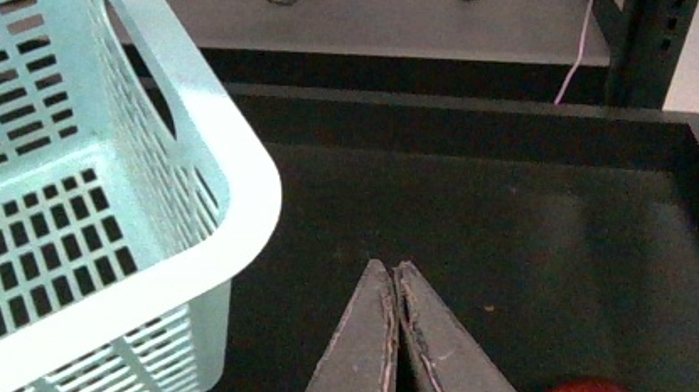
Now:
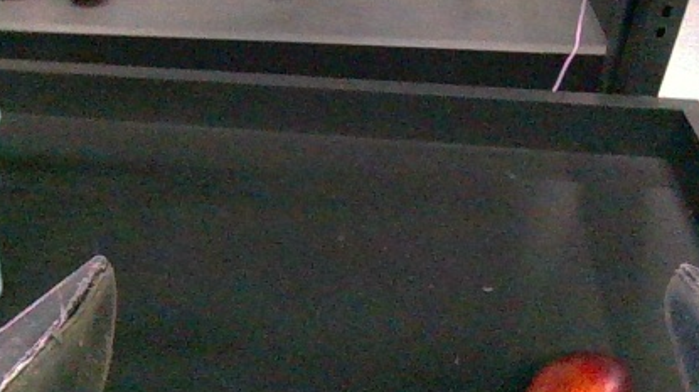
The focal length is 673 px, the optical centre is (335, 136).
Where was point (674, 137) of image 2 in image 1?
[679, 151]
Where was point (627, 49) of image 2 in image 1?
[631, 63]
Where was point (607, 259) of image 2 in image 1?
[611, 278]
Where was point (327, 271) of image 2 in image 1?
[325, 289]
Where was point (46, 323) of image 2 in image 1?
on the gripper
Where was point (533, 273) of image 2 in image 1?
[535, 292]
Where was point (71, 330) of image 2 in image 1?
on the gripper
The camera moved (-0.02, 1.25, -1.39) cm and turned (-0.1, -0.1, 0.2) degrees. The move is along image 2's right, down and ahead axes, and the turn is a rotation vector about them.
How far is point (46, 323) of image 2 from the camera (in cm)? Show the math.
In image 1: it moves with the camera, so can't triangulate
Estimated depth ≈ 8.1 cm
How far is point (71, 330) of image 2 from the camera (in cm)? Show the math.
In image 1: it moves with the camera, so can't triangulate
Estimated depth ≈ 8.2 cm
